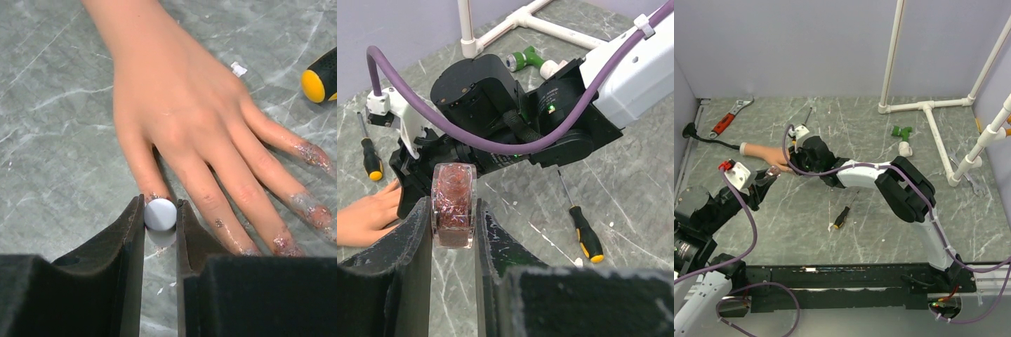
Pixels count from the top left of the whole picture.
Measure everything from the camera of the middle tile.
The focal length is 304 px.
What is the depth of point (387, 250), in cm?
8.9
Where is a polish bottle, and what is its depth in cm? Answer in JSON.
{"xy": [453, 204], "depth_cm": 13.5}
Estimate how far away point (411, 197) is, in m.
0.375
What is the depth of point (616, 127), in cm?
27.2
